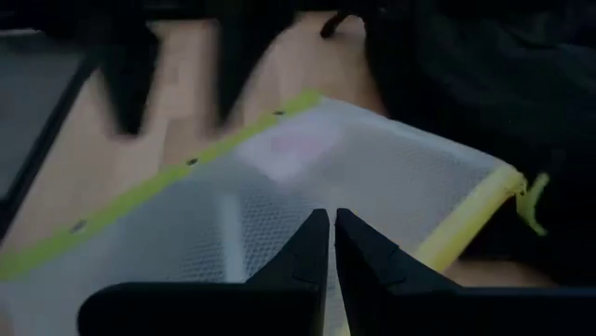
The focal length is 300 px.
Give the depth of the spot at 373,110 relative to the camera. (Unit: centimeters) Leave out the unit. 34.8
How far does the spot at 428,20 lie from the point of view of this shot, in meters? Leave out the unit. 0.340
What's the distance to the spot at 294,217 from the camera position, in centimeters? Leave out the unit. 24.5
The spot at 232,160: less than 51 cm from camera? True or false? true
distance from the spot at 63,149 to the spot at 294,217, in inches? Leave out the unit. 10.2
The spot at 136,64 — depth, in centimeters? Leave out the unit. 13.0
